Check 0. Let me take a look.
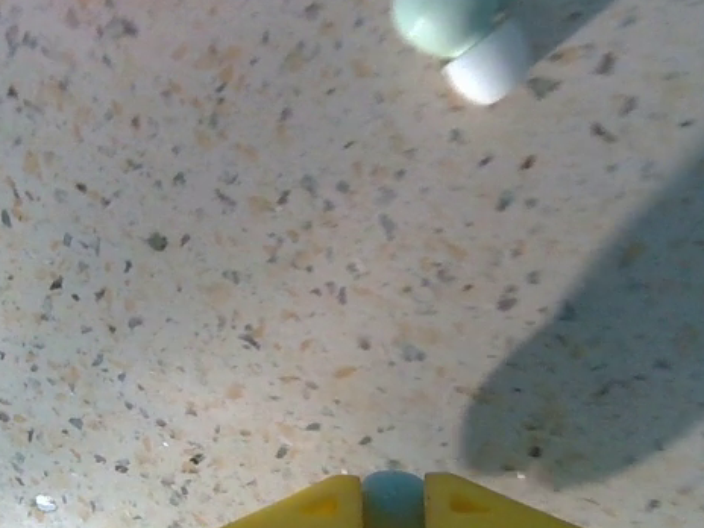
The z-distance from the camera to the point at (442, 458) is 10.4 cm.
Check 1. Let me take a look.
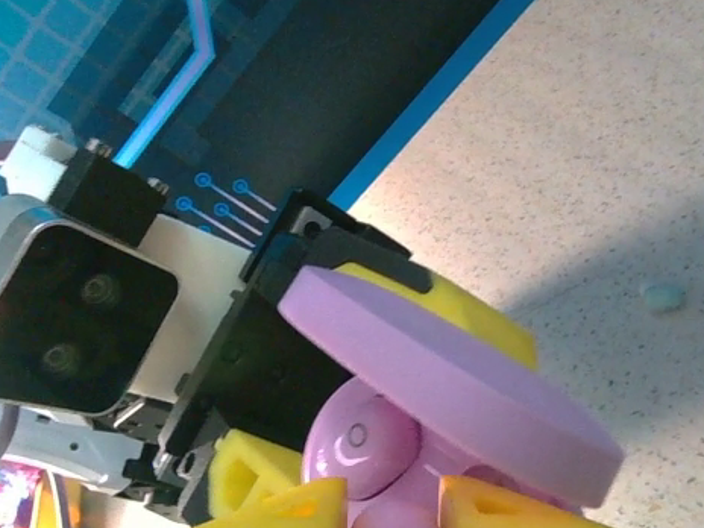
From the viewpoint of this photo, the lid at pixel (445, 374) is 8.0 cm away.
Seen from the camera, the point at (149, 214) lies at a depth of 15.8 cm.
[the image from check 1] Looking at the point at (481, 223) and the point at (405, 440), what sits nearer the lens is the point at (405, 440).
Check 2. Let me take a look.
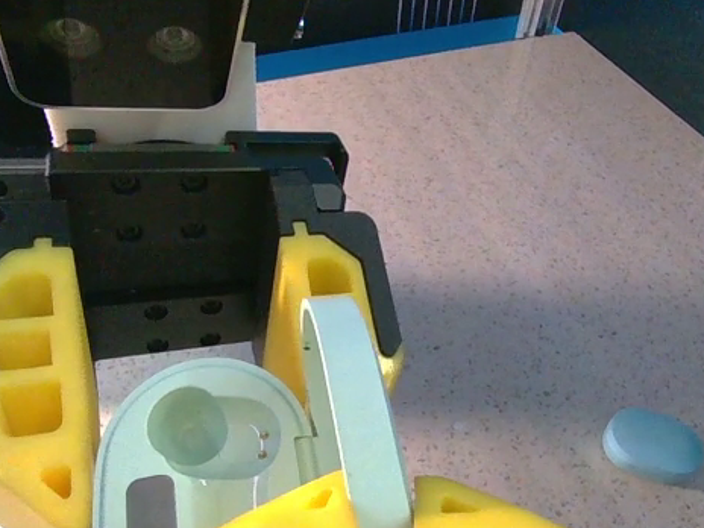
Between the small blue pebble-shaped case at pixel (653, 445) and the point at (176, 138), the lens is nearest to the point at (176, 138).
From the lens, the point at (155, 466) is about 10.9 cm away.
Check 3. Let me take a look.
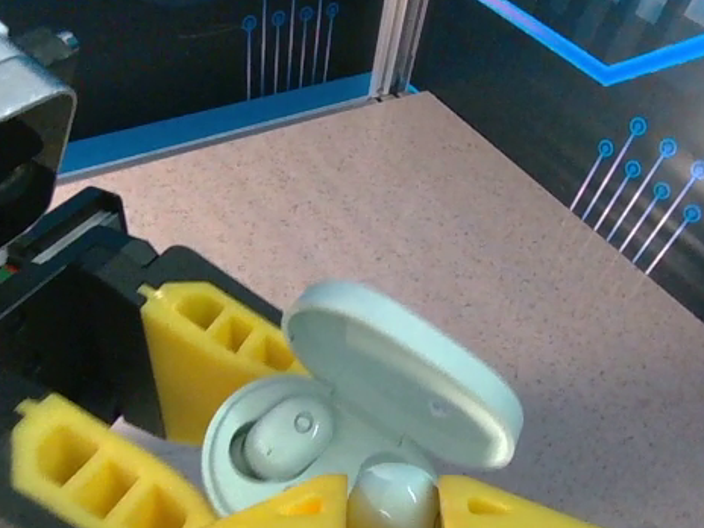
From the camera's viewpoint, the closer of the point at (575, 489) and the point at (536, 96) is the point at (575, 489).
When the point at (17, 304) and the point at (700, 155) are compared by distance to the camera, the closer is the point at (17, 304).
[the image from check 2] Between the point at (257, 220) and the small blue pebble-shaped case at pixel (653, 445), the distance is 31.6 cm.
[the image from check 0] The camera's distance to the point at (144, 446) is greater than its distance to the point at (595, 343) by 2.1 cm.
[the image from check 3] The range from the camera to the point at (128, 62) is 62.4 cm.
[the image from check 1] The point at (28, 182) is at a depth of 15.6 cm.
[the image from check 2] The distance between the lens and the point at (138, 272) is 16.9 cm.
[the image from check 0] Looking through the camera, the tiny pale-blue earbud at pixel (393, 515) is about 8.8 cm away.
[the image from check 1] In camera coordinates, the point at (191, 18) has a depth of 60.8 cm.
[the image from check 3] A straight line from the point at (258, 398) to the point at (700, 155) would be 53.7 cm long.
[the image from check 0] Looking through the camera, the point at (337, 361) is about 10.5 cm away.
